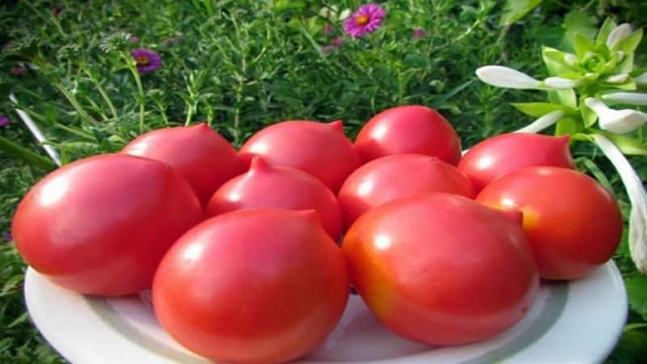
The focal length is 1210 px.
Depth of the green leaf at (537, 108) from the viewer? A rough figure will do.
~64 centimetres
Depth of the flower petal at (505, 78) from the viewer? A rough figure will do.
~62 centimetres
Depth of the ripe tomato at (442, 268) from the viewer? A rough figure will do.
~46 centimetres
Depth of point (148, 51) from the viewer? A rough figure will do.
~79 centimetres
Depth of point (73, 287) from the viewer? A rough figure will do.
~49 centimetres
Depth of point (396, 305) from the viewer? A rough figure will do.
~46 centimetres
